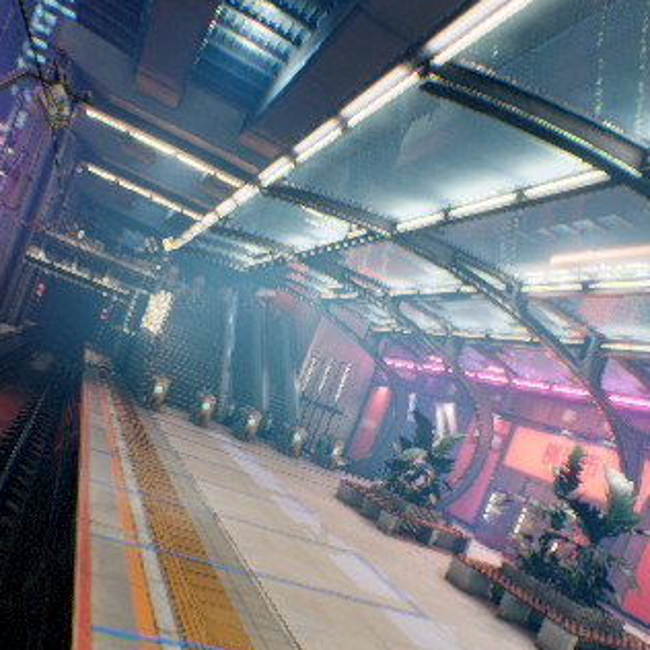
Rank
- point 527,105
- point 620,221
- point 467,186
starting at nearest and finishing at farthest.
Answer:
point 527,105
point 620,221
point 467,186

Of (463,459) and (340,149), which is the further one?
(340,149)

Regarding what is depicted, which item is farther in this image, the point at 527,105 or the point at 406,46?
the point at 406,46

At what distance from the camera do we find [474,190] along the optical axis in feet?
113

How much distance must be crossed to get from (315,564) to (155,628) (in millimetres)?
5141

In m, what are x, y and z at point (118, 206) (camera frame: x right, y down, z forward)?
(-20.87, -11.33, 68.82)

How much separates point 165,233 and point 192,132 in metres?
36.1

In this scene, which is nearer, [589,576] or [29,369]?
[589,576]

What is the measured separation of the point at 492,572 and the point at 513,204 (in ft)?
24.8

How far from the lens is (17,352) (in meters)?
43.3

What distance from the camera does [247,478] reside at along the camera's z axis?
17.8 meters

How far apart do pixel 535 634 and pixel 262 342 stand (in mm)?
27266

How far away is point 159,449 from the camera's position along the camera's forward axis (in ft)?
56.6

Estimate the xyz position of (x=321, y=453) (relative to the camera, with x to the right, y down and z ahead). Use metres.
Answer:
(-0.16, 5.88, 28.92)

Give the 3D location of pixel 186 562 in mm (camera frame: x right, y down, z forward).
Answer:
(-1932, 3311, 8704)

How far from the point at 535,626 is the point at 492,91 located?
31.9ft

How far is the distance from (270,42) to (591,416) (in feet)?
63.3

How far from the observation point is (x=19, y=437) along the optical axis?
57.1 ft

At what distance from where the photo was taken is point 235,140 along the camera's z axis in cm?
3641

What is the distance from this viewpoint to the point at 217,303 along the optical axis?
39.9 m

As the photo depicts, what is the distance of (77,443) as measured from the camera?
54.7 ft

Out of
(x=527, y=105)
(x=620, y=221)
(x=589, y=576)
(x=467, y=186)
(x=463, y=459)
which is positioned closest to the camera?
(x=527, y=105)

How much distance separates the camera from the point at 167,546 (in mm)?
9128
